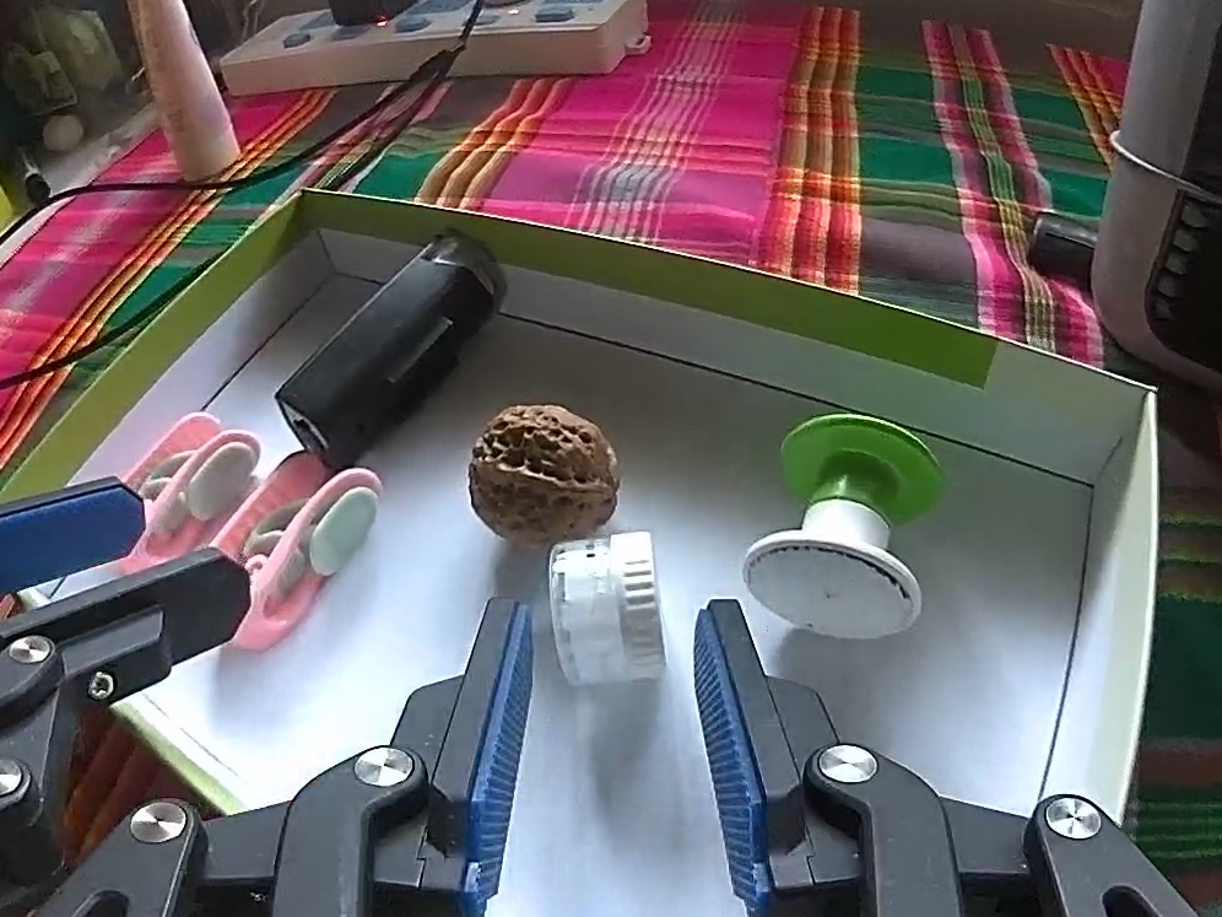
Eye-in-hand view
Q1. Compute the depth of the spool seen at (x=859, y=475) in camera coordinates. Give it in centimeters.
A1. Roughly 13.6cm.

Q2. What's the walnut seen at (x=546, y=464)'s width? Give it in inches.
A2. I'd put it at 1.2in.

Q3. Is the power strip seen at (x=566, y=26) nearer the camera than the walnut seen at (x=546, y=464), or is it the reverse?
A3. I'd say the walnut.

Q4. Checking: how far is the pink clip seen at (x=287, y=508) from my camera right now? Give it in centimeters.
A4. Roughly 16.1cm from the viewpoint.

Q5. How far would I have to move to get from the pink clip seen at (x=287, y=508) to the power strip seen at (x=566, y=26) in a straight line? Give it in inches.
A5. Estimated: 10.3in.

